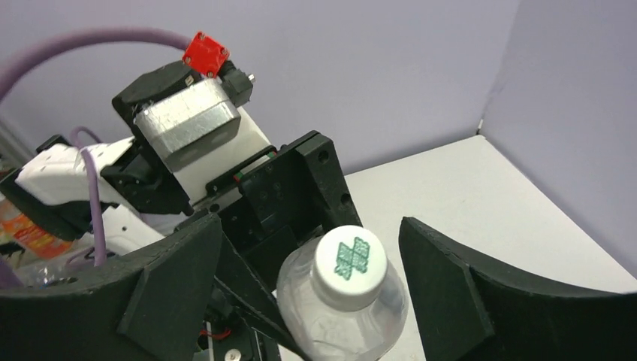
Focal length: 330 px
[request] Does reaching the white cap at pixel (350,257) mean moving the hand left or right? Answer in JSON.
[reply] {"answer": "right"}
